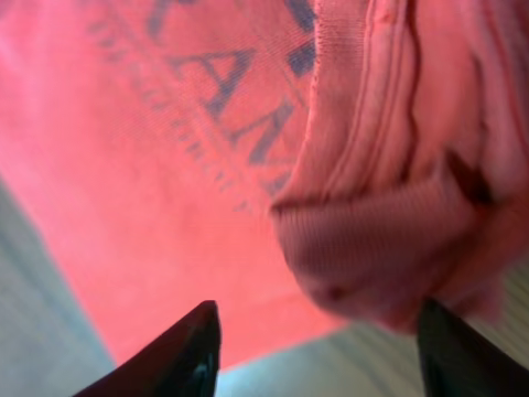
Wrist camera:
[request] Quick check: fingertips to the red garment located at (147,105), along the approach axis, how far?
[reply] Around 3.6 inches
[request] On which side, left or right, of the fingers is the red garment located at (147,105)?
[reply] Left
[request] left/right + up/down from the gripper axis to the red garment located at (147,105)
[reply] 3.0 inches to the left and 1.6 inches up
